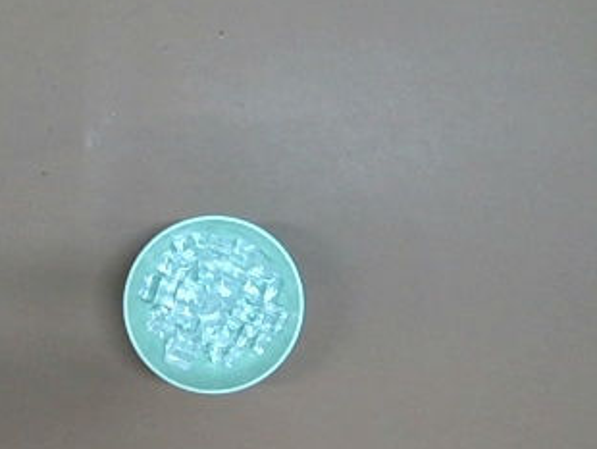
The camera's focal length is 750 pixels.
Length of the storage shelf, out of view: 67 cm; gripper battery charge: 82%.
Give me the range from the camera to the spot at pixel x=255, y=207. (Unit: centimeters) Number only.
60.4
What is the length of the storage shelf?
67 cm
What's the camera's distance to the spot at pixel x=58, y=399, in centimeters? Number only.
59.1
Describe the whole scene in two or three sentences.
A round, pale green bowl sits on a plain brownish-grey surface, seen from above. It holds a pile of clear, shiny, chunky pieces. The rest of the surface is mostly bare, with a few small specks and faint marks.
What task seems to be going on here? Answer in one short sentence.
No action is visible, but the camera may be positioned to work with the bowl or its contents.
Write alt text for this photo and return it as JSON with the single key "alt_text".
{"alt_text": "Top-down view of a round pale green bowl holding clear, shiny pieces on a plain brownish-grey surface."}
distance camera the pale green bowl @ x=137, y=313
(Unit: centimeters) Number only.
56.2
